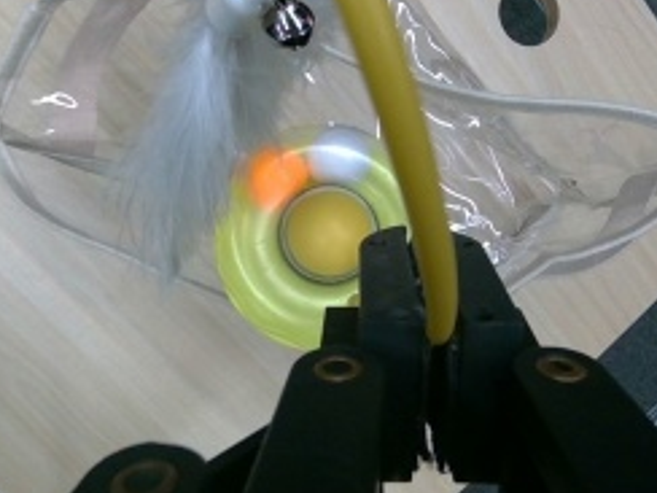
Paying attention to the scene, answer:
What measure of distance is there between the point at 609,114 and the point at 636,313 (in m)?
0.284

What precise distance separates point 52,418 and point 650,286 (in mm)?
465

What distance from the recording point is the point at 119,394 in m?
0.419

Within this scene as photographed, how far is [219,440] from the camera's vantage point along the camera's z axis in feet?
1.417

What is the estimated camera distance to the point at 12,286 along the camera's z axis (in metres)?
0.403

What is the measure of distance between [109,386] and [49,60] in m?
0.219

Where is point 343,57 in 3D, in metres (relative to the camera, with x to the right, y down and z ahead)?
(0.011, -0.132, 0.408)

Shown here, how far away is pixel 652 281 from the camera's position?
0.465 meters

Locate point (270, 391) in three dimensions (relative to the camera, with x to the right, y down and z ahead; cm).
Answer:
(-4.1, 10.6, 43.3)

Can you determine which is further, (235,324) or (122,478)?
(235,324)

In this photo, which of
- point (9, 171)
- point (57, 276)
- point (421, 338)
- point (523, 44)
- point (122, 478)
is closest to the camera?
point (122, 478)

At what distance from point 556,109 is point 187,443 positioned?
33.8 centimetres

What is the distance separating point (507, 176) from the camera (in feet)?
1.449

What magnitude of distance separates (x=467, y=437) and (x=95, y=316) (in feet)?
1.233

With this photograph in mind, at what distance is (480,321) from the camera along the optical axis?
7.9 centimetres

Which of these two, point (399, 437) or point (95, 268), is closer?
point (399, 437)

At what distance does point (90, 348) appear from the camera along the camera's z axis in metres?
0.414

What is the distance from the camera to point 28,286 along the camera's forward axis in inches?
15.91

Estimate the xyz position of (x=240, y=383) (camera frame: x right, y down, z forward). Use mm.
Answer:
(-62, 99, 430)

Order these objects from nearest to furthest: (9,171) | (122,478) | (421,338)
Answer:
1. (122,478)
2. (421,338)
3. (9,171)

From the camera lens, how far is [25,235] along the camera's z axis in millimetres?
401

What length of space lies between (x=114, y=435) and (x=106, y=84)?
0.241 meters

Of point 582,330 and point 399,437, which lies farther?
point 582,330
